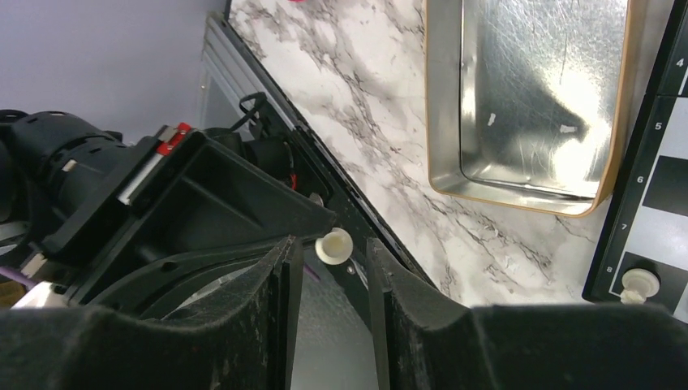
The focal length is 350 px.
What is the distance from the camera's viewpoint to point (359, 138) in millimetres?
398

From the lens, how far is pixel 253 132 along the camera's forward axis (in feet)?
1.825

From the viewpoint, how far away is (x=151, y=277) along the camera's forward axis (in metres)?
0.163

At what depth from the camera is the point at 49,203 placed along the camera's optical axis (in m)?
0.198

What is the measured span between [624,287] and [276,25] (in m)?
0.456

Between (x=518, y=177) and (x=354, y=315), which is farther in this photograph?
(x=354, y=315)

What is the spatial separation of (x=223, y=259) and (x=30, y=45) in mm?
545

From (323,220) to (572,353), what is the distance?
5.67 inches

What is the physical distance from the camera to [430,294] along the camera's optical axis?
3.30 inches

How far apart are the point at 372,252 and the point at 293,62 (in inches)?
15.38

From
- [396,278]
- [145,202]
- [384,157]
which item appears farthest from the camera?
[384,157]

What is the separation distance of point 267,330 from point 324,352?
550 mm

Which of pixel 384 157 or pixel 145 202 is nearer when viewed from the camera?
pixel 145 202

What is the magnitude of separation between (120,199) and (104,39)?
503mm

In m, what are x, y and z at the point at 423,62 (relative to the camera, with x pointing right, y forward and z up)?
(0.069, 0.313, 0.119)

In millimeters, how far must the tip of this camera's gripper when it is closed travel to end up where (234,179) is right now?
69

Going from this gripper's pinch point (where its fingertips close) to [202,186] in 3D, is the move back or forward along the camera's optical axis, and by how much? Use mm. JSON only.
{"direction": "forward", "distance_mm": 31}

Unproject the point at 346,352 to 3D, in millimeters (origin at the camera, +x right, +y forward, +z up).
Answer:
(0, 532, -235)

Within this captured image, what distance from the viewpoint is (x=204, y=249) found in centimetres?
16.8

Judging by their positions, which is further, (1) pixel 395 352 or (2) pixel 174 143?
(2) pixel 174 143

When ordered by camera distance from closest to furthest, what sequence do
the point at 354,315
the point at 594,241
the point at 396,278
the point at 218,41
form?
the point at 396,278 → the point at 594,241 → the point at 354,315 → the point at 218,41

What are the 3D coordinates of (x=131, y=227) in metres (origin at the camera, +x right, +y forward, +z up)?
(-0.103, 0.168, -0.014)

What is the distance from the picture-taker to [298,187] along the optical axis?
0.507m

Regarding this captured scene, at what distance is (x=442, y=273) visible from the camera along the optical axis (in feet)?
1.178

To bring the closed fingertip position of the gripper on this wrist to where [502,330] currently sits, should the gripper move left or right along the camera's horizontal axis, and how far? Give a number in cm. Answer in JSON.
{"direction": "right", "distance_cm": 2.0}

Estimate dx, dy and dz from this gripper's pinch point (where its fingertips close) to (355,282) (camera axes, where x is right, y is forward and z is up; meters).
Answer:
(0.018, 0.320, -0.094)

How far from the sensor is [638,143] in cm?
20.3
